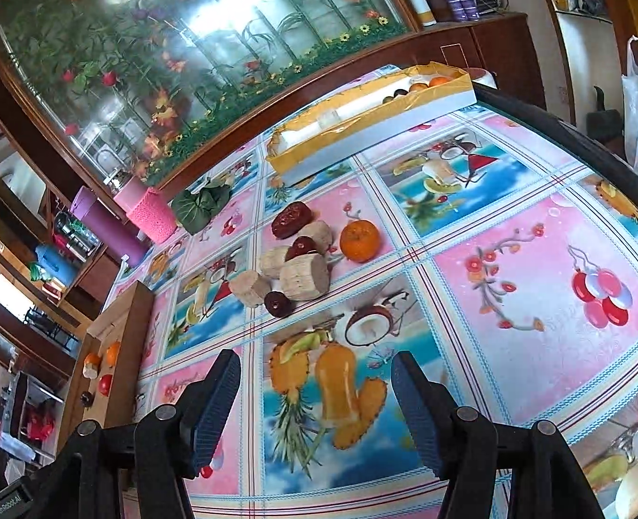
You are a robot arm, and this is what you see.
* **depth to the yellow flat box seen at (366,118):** 31.4 centimetres
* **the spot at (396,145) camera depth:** 32.3 centimetres
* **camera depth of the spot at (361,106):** 44.7 centimetres
